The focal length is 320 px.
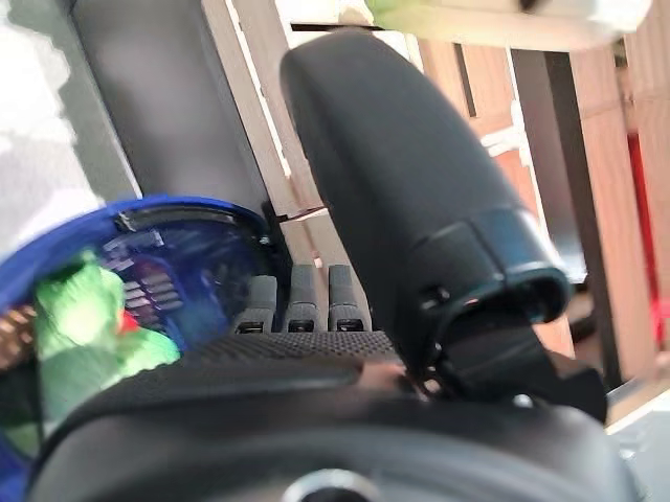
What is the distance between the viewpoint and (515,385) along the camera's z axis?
0.06m

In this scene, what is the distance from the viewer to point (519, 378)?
0.06m

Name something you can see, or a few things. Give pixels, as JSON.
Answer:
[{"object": "green vegetable", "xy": [73, 314]}]
